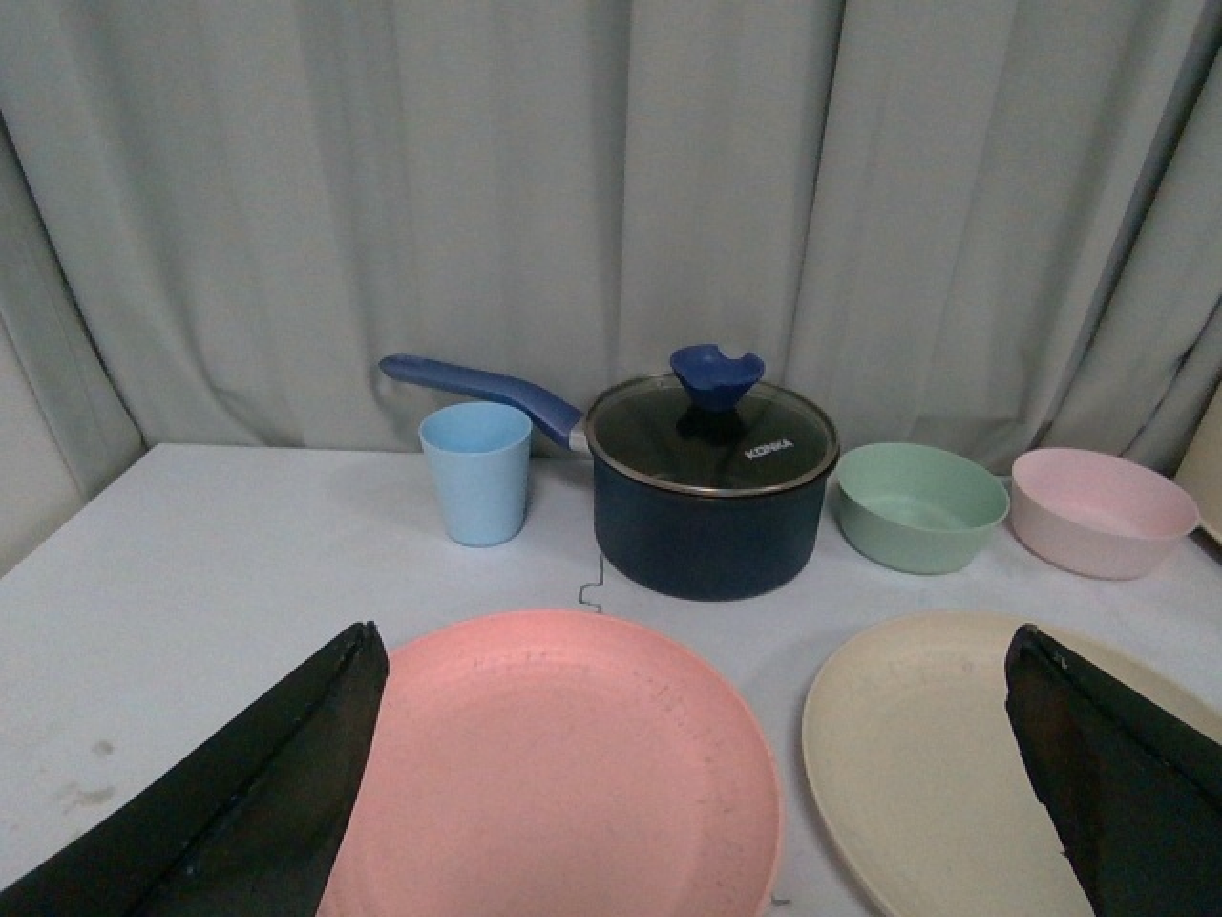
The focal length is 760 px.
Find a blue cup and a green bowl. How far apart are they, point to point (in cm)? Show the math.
Blue cup: pixel (472, 459), depth ≈ 49.7 cm
Green bowl: pixel (919, 507), depth ≈ 59.9 cm
Gap across the image ≈ 33.5 cm
Depth gap = 59.9 - 49.7 = 10.2 cm
Straight-line distance = sqrt(gap across the image^2 + depth gap^2) = sqrt(33.5^2 + 10.2^2) = 35.0 cm
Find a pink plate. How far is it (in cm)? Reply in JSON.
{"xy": [566, 765], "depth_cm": 38.7}
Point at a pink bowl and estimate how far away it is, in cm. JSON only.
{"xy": [1079, 495], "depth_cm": 60.6}
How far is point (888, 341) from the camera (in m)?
0.563
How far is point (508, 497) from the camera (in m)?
0.532
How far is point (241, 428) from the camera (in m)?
0.657
